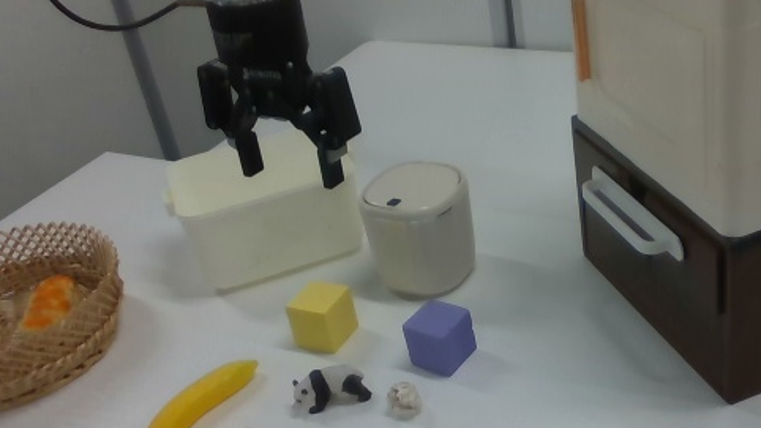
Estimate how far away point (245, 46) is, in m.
0.761
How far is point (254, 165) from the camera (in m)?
0.872
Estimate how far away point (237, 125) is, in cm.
84.1
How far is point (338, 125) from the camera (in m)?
0.784
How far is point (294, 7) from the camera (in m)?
0.771
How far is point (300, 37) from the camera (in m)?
0.783
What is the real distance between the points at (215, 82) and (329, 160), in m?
0.125
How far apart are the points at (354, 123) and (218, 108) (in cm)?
13.5
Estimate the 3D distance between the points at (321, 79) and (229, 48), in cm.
7.7
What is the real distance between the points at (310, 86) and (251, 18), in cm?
7.1
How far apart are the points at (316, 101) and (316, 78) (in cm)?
4.7
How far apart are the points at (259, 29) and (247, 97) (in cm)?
7.3
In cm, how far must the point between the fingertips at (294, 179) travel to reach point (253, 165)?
4.5
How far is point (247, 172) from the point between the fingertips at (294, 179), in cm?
4.6
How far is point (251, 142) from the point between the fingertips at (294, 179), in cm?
5.3
